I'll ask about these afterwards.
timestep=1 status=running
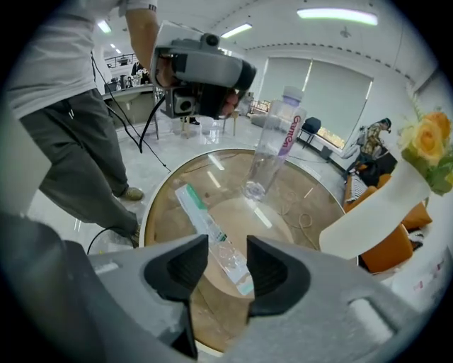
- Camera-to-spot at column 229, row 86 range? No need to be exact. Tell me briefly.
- I'd estimate 6 centimeters.
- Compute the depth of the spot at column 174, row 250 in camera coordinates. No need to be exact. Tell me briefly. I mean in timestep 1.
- Roughly 6 centimeters from the viewpoint.
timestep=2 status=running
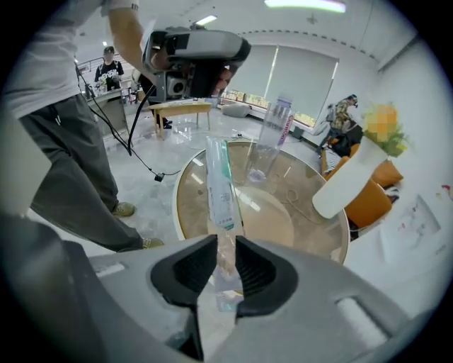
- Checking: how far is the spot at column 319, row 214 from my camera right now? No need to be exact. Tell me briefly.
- Estimated at 26 centimeters.
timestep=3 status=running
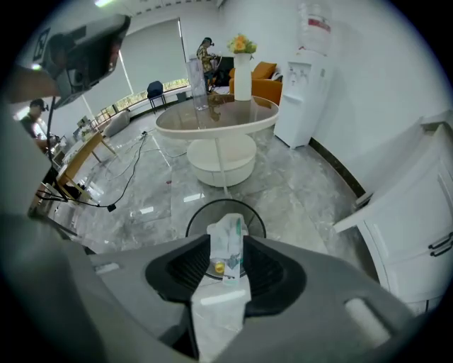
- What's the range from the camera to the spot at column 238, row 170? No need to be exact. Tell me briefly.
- About 57 centimeters from the camera.
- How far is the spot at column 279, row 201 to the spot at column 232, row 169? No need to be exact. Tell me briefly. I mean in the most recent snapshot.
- That's roughly 36 centimeters.
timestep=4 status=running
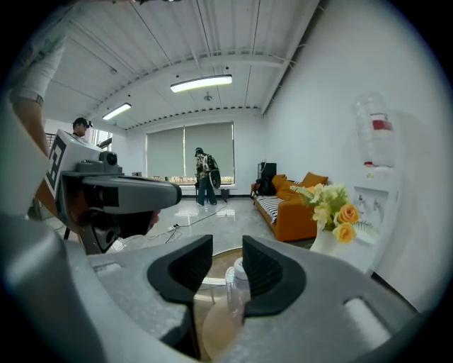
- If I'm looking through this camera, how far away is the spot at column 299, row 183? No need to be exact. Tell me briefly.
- 142 centimeters or so.
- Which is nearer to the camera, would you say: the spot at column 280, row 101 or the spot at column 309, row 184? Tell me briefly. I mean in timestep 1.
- The nearer one is the spot at column 280, row 101.
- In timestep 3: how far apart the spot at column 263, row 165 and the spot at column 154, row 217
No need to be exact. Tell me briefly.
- Just about 87 centimeters.
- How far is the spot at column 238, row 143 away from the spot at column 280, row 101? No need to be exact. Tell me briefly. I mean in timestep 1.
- approx 158 centimeters
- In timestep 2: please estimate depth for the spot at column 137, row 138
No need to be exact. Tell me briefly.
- Approximately 131 centimeters.
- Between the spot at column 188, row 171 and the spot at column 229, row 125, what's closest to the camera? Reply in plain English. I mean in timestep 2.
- The spot at column 188, row 171, by the look of it.
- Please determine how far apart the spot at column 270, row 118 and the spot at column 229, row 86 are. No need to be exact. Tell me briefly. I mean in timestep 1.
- Just about 12 centimeters.
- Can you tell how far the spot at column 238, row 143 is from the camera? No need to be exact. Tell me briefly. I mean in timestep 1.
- 163 centimeters or so.
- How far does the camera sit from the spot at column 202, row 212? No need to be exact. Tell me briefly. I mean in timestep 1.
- 21 centimeters from the camera.
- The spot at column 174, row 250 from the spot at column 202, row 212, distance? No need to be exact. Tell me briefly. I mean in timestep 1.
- Approximately 15 centimeters.
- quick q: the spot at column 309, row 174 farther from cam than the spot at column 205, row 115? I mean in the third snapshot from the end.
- no
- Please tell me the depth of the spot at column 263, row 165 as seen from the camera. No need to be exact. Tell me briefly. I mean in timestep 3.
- I'd say 82 centimeters.
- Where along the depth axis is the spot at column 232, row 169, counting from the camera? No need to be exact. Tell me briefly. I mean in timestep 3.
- Depth: 55 centimeters.
